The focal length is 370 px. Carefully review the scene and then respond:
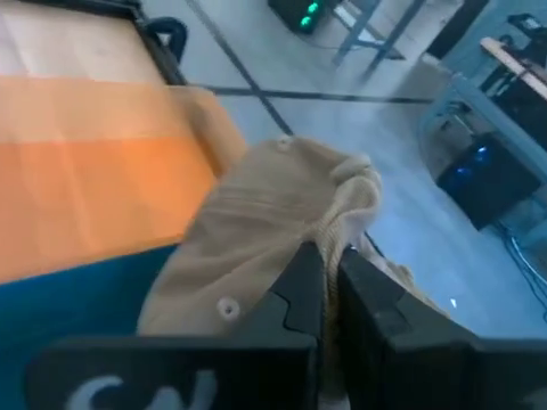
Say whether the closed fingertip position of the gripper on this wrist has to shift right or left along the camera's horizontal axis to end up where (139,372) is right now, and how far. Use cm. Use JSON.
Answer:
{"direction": "left", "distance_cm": 2.7}

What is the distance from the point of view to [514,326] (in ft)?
6.53

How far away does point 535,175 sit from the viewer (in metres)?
2.27

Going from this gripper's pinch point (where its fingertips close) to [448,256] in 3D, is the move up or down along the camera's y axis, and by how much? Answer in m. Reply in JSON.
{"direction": "down", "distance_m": 0.285}

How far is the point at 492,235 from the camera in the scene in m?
2.53

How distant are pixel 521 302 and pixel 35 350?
2572 millimetres

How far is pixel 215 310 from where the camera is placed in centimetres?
11.1

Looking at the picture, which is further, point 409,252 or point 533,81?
point 533,81

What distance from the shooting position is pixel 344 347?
0.08 meters

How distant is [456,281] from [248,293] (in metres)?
2.18

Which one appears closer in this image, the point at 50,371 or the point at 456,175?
the point at 50,371

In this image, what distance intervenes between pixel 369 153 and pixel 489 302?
1143 millimetres

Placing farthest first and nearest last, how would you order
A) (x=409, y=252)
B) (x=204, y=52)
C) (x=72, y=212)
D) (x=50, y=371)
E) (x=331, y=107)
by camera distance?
(x=331, y=107), (x=204, y=52), (x=409, y=252), (x=72, y=212), (x=50, y=371)

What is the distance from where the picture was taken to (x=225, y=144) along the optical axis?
1.420 feet

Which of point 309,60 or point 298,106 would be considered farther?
point 309,60

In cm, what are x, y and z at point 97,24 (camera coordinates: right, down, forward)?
(-24.8, -25.5, 52.4)

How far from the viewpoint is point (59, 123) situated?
0.37 metres

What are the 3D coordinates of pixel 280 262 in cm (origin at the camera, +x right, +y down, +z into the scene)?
(0.2, 1.7, 11.0)

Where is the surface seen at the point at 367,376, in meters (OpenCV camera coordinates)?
(0.017, 0.032, 0.067)

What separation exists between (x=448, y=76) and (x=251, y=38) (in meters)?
2.32

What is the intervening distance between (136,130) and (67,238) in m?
0.15

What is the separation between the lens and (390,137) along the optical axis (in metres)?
2.73

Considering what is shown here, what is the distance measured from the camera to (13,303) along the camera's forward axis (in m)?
0.23

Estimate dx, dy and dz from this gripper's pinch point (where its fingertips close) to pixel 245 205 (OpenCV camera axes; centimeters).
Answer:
(-2.5, -1.8, 3.3)

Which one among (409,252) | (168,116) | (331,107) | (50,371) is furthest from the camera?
(331,107)

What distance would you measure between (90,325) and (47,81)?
213mm

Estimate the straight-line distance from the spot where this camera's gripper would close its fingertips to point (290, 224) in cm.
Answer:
2.5
